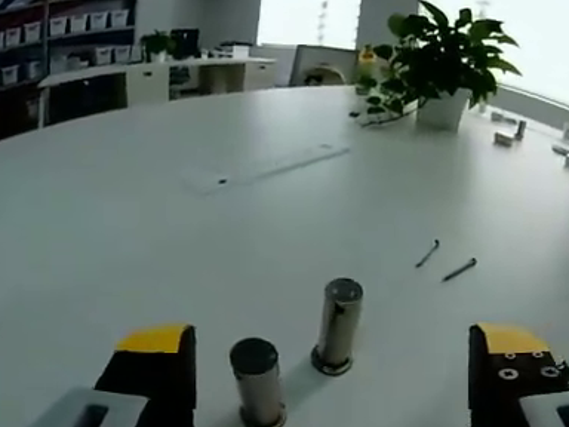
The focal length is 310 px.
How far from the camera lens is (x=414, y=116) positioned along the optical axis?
87.8 cm

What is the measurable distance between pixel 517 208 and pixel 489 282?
0.218 metres

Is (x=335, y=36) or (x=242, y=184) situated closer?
(x=242, y=184)

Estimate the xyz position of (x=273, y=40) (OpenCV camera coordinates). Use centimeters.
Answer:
(-20.9, -230.8, 378.1)

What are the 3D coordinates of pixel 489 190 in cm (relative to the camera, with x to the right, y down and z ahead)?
(32.5, -3.3, 42.3)

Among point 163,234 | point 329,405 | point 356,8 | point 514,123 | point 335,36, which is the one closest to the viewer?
point 329,405

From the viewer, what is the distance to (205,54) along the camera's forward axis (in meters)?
3.333

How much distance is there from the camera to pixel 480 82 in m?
0.634

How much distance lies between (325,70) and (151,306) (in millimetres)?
1919

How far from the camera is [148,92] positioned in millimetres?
2473

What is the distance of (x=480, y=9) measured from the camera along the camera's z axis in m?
1.726

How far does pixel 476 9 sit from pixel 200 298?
274.6cm

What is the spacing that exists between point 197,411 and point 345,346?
9.4 centimetres

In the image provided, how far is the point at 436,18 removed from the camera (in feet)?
2.144

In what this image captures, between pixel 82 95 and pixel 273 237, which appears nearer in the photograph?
pixel 273 237

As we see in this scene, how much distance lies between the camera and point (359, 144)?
0.574 meters

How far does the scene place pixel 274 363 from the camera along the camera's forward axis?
113mm

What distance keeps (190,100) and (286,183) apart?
2.070 ft

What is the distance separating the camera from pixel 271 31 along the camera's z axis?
3764 mm

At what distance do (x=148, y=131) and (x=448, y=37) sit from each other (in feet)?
2.559

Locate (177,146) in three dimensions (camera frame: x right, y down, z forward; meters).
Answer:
(-0.188, -0.113, 0.514)

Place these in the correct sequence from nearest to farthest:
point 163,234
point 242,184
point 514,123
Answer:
point 163,234
point 242,184
point 514,123

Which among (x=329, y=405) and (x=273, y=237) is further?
(x=273, y=237)
